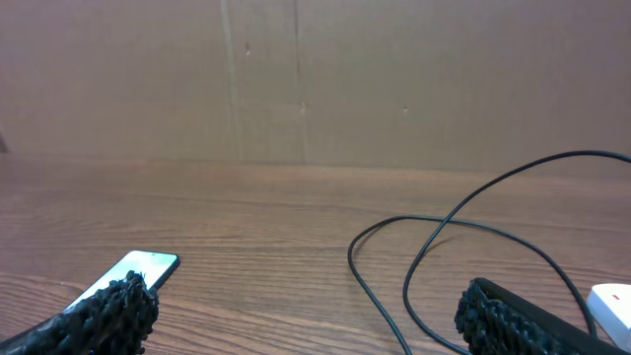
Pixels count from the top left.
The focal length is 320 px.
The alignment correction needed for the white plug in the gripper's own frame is 267 mm right and 145 mm down.
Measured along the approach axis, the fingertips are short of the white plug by 146 mm.
